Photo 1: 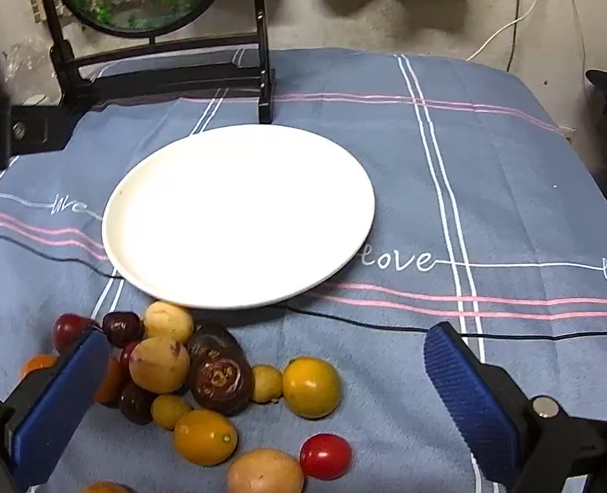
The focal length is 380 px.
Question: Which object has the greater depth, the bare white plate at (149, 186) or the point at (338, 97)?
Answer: point at (338, 97)

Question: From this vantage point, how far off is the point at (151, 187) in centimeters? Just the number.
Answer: 38.8

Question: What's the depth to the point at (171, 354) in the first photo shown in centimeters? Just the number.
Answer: 22.9

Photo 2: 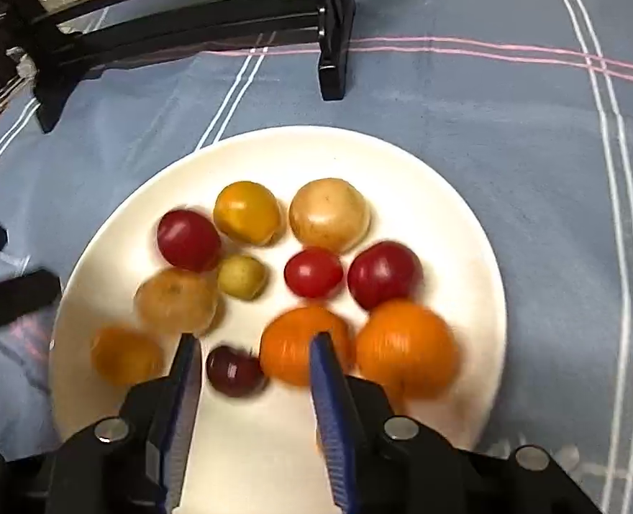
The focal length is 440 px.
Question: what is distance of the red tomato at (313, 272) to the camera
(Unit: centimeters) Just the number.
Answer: 22.7

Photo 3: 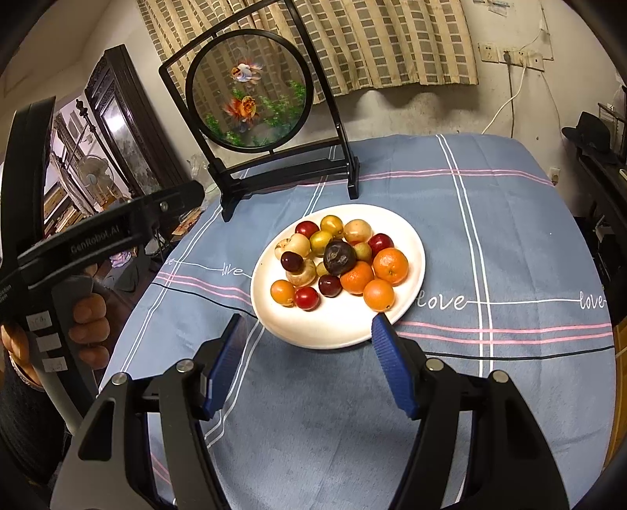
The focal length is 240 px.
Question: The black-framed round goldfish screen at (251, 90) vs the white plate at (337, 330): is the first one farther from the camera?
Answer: Yes

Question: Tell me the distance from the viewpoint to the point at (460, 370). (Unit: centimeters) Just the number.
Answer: 20.3

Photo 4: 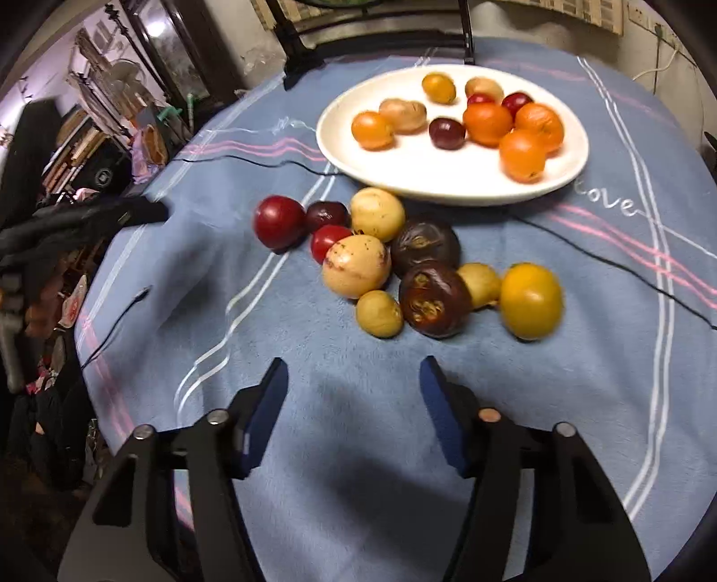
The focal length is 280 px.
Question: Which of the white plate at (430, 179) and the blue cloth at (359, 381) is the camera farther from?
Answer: white plate

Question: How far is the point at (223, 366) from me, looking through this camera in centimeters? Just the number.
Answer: 18.0

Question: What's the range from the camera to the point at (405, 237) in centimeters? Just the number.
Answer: 16.7

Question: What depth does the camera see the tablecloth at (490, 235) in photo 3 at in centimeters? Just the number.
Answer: 28.5

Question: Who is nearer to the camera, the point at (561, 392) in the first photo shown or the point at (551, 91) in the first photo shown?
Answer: point at (561, 392) in the first photo shown

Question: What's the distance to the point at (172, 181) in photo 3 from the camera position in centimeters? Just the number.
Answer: 140.6

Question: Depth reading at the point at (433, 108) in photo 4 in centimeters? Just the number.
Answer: 24.5

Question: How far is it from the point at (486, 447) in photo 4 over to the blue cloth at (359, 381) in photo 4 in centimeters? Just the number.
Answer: 9.9

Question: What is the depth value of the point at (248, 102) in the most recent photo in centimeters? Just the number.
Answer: 41.6

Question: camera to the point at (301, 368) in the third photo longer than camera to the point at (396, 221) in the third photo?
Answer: No

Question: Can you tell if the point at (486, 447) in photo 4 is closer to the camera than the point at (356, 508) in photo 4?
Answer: Yes

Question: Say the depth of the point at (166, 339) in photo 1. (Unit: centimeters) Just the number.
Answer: 23.5

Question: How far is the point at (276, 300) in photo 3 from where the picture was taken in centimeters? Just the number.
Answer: 33.4

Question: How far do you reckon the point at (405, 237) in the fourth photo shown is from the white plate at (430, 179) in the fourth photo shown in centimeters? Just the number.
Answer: 6.9

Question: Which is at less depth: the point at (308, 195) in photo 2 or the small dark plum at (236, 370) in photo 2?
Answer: small dark plum at (236, 370) in photo 2

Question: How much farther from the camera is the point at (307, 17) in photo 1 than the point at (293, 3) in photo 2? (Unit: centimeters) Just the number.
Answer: 67.6

